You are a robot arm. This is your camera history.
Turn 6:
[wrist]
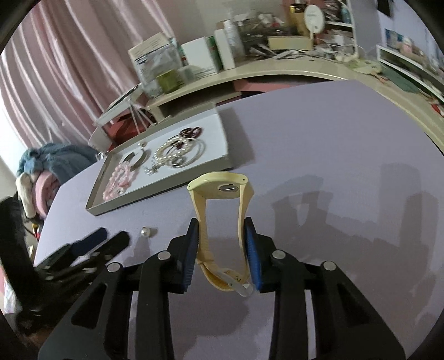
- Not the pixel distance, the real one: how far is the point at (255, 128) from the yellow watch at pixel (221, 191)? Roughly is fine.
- 19 centimeters.
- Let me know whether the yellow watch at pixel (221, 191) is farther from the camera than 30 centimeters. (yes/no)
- No.
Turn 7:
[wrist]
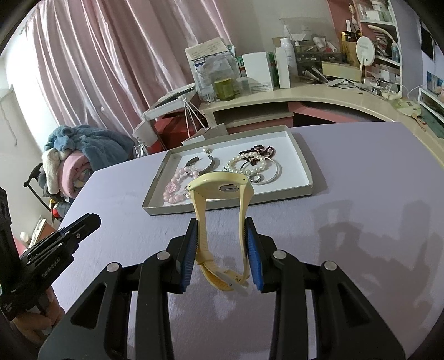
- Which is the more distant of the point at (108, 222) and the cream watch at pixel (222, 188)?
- The point at (108, 222).
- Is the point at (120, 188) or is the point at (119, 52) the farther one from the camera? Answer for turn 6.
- The point at (119, 52).
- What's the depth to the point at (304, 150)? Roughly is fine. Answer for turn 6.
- 22 centimeters.
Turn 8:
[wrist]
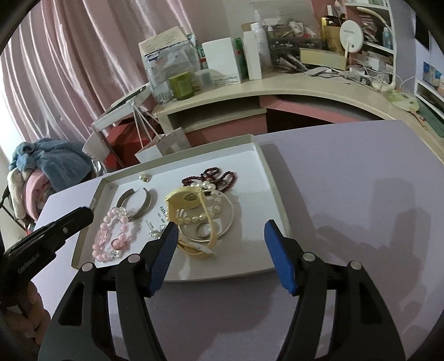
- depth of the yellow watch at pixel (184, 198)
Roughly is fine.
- 19 centimeters.
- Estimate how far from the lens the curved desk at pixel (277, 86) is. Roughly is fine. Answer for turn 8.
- 49 centimeters.
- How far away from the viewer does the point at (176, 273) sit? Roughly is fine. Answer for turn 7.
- 7 centimeters.
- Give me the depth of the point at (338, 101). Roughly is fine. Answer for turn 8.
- 43 centimeters.
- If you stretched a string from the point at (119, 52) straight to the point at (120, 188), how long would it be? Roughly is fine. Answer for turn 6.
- 95 centimeters.
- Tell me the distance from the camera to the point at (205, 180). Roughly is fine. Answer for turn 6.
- 12 centimeters.
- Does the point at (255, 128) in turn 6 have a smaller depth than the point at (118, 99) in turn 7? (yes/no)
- Yes.
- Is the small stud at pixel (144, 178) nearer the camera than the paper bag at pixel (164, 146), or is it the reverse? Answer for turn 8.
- The small stud.
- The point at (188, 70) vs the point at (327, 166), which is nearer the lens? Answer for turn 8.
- The point at (327, 166).
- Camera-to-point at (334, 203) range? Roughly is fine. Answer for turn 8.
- 17 centimeters.
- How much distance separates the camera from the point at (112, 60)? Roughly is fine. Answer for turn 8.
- 58 centimeters.
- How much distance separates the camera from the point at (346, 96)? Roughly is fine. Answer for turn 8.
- 37 centimeters.
